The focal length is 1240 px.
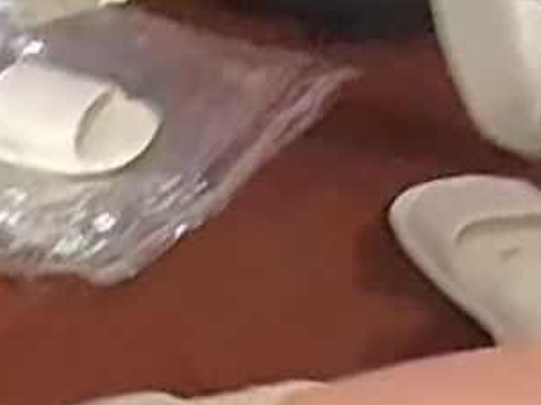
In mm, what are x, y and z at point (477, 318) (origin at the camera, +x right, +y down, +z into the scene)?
(127, 72, 758)

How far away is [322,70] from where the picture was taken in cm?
96.1

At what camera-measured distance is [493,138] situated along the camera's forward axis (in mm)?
933

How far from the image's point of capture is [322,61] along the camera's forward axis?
3.170 ft

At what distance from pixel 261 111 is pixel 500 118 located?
182 mm

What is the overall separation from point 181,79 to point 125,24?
0.092 metres

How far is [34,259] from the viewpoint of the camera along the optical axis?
2.661ft

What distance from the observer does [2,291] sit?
809mm

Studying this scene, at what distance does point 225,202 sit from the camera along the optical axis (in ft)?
2.779

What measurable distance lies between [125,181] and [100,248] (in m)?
0.097

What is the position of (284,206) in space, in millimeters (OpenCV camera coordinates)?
(10, 2, 843)

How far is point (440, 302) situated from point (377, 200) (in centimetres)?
9.4

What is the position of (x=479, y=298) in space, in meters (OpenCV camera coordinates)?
(0.128, 0.059, 0.754)

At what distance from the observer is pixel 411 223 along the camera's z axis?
2.652 ft

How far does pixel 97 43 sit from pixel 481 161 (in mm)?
362

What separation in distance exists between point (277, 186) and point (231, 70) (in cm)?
18.8

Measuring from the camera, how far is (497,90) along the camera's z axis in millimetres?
896

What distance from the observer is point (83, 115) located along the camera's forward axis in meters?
0.949
